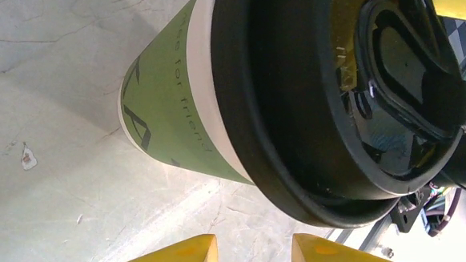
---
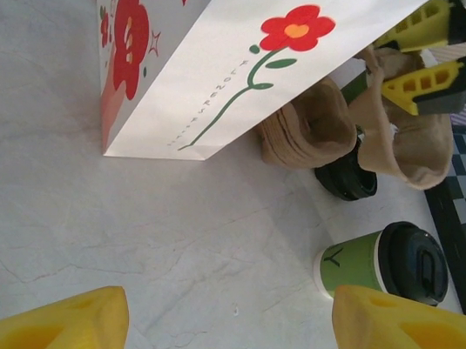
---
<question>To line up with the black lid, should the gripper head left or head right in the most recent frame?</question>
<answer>right</answer>
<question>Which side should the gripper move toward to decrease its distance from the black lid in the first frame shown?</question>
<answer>right</answer>
